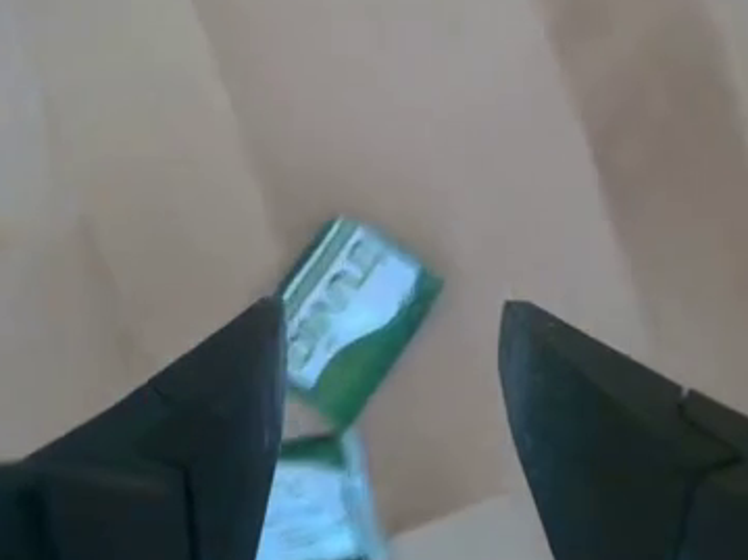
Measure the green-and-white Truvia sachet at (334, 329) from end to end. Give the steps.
Actual size ≈ 4.9 cm
Edge pixels: (294, 387), (394, 244)
Size in pixels = √((394 − 294)² + (387 − 244)²) = 174 px
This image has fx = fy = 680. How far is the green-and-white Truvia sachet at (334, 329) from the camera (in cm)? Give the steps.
Distance = focal length × actual size ÷ size in pixels = 680 × 4.9 ÷ 174 = 19.1 cm
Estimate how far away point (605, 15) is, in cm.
19.5
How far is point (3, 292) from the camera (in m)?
0.18
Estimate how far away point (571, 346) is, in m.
0.09
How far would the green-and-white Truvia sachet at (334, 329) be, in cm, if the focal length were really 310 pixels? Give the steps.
Distance = focal length × actual size ÷ size in pixels = 310 × 4.9 ÷ 174 = 8.7 cm
